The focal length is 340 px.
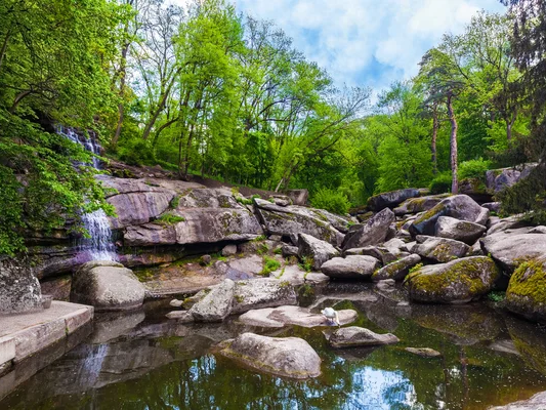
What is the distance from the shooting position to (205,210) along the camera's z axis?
50.0 ft

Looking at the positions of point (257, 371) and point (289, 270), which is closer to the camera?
point (257, 371)

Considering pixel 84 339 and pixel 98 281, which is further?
pixel 98 281

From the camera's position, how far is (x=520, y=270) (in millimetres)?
7793

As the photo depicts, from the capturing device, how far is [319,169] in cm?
3314

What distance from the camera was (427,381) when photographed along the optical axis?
4589 millimetres

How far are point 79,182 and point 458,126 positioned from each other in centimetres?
3452

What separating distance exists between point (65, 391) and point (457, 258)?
10.1 m

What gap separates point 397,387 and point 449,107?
26.5 metres

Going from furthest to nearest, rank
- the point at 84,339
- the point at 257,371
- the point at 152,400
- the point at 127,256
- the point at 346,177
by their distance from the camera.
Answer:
the point at 346,177, the point at 127,256, the point at 84,339, the point at 257,371, the point at 152,400

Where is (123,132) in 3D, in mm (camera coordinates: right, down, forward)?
(-10189, -4918, 23018)

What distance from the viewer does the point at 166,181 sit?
17.4 m

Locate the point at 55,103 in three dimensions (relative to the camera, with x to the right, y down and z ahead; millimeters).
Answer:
(-4620, -2168, 7140)

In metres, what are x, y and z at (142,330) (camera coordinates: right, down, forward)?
(-2.70, 2.60, 7.02)

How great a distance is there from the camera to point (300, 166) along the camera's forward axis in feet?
96.0

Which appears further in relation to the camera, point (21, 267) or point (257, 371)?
point (21, 267)

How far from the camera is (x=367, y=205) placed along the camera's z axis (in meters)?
29.6

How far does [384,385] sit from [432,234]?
12243 mm

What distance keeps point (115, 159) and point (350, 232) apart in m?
13.8

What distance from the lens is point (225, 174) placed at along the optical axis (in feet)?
86.0

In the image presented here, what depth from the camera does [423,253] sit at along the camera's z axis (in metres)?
11.7

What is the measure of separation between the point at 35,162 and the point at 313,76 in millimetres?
24262

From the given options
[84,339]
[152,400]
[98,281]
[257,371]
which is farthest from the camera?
[98,281]
